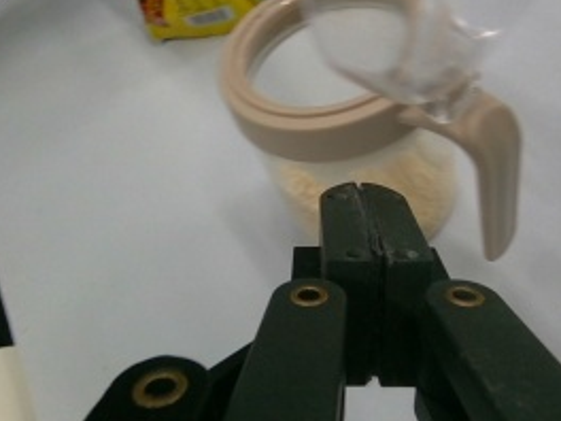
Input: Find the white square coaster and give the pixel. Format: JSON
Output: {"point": null}
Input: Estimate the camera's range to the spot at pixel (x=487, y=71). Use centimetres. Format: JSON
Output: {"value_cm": 24.2}
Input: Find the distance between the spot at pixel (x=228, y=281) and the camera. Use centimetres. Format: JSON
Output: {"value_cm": 22.4}
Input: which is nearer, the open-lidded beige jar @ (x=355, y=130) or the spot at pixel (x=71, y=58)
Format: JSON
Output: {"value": "open-lidded beige jar @ (x=355, y=130)"}
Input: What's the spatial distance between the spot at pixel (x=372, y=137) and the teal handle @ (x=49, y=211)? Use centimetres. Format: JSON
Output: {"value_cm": null}
